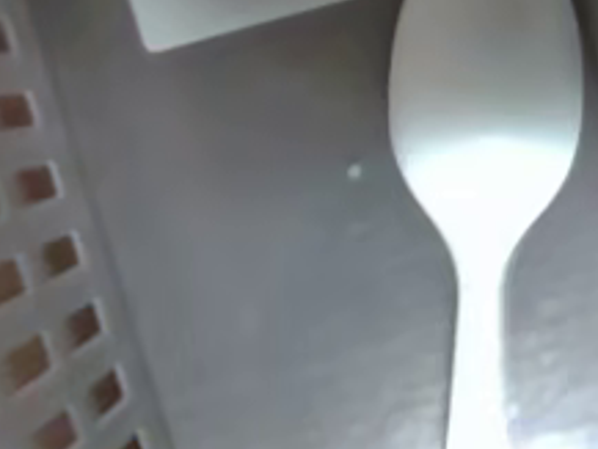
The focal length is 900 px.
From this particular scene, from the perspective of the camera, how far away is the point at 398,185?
0.581ft

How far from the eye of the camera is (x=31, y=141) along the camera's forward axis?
173 mm

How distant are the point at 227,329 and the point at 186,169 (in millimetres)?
33

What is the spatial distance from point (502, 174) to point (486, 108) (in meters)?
0.014

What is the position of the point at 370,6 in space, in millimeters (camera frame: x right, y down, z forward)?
(14, -42, 171)

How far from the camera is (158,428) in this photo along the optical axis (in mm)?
189

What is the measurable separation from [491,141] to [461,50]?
0.019 m

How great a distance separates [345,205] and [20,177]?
0.189 ft

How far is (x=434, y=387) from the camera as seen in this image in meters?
0.183

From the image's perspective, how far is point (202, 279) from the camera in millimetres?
186

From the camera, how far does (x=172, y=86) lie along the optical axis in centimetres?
18.0

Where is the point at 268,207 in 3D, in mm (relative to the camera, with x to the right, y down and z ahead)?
(-5, -3, 181)

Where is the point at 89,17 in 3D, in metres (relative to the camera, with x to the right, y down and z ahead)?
(-0.038, -0.039, 0.181)

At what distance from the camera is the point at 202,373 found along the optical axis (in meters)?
0.190

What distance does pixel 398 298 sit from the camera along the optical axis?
0.181 meters

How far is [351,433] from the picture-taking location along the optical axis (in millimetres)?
187

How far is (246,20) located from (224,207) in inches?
1.44
